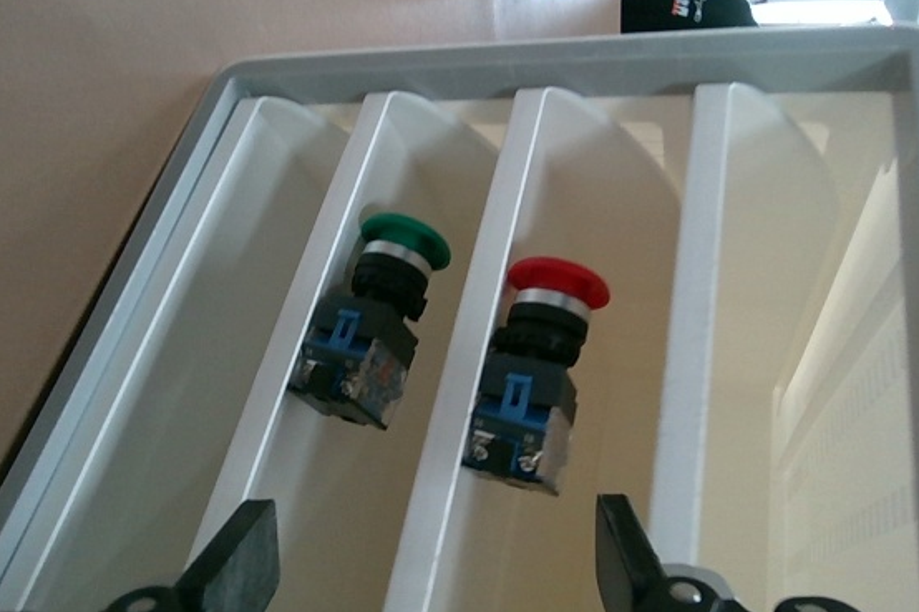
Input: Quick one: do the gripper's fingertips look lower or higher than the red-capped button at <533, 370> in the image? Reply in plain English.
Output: The gripper's fingertips are lower in the image.
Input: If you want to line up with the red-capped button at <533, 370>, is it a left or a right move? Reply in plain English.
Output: The red-capped button at <533, 370> is positioned to the gripper's right.
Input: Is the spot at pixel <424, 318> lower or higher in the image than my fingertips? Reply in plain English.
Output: In the image, the spot at pixel <424, 318> appears higher than the fingertips.
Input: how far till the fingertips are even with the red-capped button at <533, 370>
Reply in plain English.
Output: To be level with the red-capped button at <533, 370>, the gripper must still advance 4.7 centimetres.
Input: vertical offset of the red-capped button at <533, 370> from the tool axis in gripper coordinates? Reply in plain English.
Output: The up/down move of the end effector in its own frame that lines it up with the red-capped button at <533, 370> is 2.8 centimetres up.
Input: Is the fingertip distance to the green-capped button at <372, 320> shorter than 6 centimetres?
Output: no
